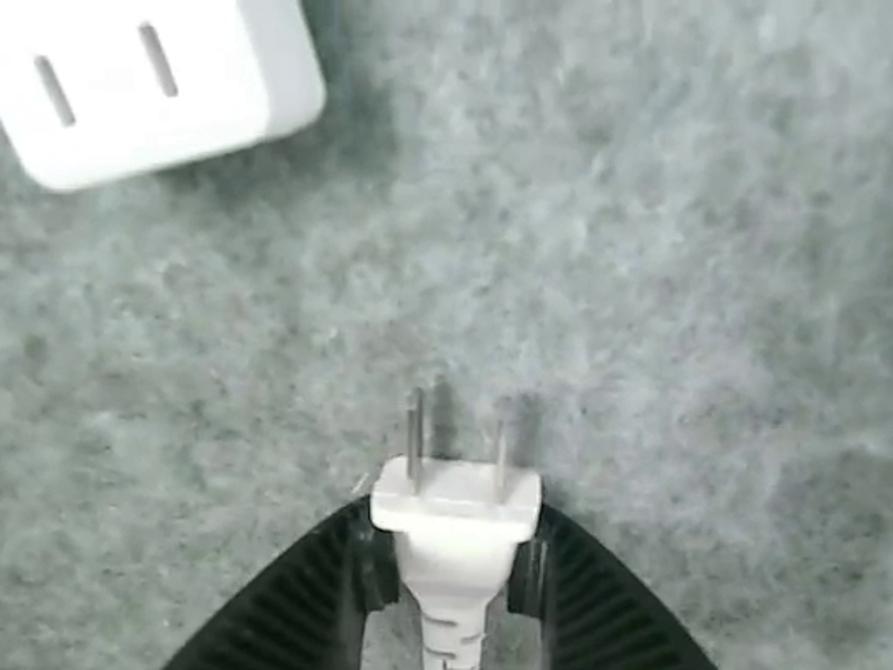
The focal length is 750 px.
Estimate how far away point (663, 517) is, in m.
0.119
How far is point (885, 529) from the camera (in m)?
0.118
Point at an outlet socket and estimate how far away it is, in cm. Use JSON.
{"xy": [137, 75], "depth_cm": 7.3}
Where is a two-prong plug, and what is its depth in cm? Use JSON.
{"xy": [453, 500], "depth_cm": 10.9}
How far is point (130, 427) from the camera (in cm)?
11.4
